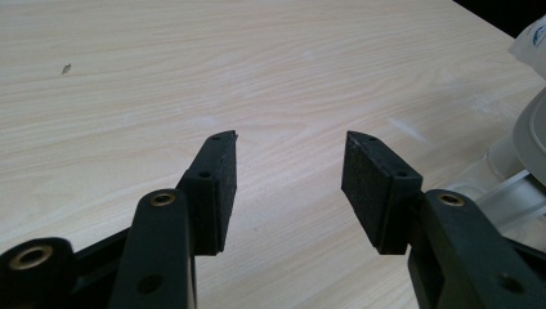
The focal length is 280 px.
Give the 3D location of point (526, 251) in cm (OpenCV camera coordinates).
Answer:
(5.9, 2.3, 6.4)

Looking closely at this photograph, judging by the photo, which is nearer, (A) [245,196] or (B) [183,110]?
(A) [245,196]

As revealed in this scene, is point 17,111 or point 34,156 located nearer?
point 34,156

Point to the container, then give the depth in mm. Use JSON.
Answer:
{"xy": [524, 151], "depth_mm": 149}

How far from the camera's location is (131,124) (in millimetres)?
240

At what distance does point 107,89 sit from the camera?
0.259 m

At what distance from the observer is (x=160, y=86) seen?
0.894ft

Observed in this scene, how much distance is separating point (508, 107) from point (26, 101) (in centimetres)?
53.4

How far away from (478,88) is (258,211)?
0.363 m

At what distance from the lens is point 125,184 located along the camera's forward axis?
0.206 m

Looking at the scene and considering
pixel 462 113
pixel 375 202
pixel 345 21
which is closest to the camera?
pixel 375 202

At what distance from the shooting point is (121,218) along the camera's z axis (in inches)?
7.50

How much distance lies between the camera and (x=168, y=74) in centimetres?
28.5

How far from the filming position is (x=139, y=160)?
220 mm

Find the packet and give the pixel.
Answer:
(532,39)

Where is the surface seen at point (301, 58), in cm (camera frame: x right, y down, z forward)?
(3.6, -11.9, 34.5)

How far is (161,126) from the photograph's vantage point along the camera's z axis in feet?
0.799

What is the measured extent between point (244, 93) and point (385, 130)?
153 mm

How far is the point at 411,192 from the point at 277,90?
23.7cm
